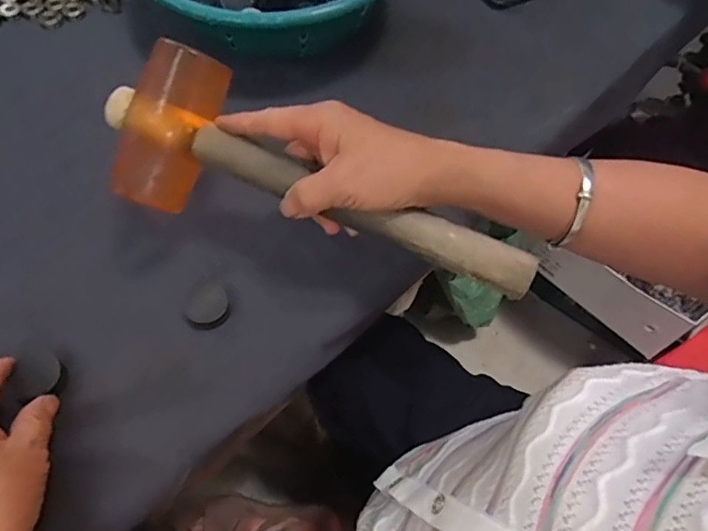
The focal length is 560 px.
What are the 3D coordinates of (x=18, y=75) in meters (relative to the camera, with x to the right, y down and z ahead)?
(-0.327, -0.185, 0.541)

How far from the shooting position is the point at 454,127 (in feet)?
1.966

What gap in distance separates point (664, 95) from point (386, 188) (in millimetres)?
1193

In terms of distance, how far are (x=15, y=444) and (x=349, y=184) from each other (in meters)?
0.241

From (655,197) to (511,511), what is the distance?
8.12 inches

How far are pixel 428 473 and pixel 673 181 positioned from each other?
245 millimetres

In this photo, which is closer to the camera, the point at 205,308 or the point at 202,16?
the point at 205,308

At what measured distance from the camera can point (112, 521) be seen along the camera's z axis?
340mm

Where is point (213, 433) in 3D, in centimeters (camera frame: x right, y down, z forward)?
(-9.6, 11.4, 37.8)

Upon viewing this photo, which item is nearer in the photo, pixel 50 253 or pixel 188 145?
pixel 188 145

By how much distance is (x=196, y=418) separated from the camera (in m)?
0.382

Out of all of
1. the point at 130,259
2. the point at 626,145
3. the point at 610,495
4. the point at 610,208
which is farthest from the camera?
the point at 626,145

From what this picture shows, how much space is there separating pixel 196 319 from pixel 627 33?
494mm

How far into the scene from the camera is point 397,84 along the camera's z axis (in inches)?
23.64

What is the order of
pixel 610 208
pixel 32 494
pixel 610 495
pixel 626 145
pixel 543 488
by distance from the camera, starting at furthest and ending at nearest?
pixel 626 145 > pixel 610 208 > pixel 32 494 > pixel 543 488 > pixel 610 495

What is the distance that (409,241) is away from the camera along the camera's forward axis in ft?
1.150

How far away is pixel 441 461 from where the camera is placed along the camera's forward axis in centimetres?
37.9

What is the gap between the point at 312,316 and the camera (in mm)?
426

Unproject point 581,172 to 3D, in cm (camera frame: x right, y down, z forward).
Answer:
(14.1, -5.7, 34.4)

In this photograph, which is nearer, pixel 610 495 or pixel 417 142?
pixel 610 495

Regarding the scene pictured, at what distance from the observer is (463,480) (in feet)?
1.085

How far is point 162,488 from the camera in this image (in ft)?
1.167
